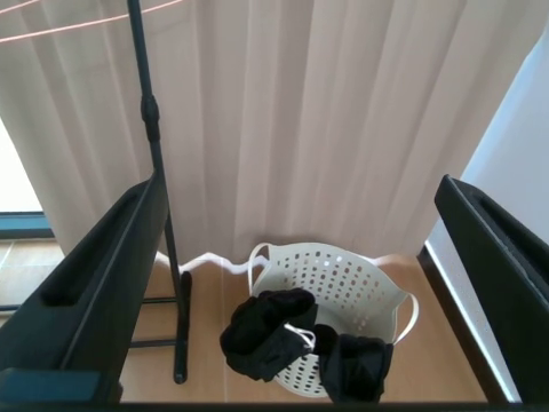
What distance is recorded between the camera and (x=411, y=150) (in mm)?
1192

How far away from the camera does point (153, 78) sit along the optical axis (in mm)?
917

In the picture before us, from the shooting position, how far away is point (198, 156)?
1.148 m

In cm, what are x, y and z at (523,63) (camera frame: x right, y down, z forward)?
(70.2, -40.1, 103.9)

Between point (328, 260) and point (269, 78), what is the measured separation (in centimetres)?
60.1

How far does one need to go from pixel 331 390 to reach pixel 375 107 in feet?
2.506

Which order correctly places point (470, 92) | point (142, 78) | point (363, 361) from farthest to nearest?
point (470, 92)
point (363, 361)
point (142, 78)

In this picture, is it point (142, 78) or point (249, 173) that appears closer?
point (142, 78)

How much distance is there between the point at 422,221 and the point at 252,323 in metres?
0.847

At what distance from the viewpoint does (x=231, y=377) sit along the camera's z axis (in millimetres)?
1183

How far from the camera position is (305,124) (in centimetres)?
105.9

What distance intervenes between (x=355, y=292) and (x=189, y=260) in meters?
0.635

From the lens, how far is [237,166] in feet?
3.748

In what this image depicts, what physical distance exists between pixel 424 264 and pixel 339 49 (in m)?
1.016

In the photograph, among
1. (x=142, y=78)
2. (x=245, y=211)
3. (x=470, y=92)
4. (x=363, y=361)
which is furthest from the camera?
(x=245, y=211)

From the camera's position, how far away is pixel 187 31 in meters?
0.874

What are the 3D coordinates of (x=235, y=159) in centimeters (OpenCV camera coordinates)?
(-11.7, -14.0, 112.7)

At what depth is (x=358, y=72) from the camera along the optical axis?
976mm

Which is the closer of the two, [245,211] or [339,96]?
[339,96]

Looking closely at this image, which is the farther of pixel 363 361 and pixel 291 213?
pixel 291 213

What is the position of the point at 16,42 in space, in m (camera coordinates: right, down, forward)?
(-0.597, -0.378, 0.855)

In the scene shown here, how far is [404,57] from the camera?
3.159ft

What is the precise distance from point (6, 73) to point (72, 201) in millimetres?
431
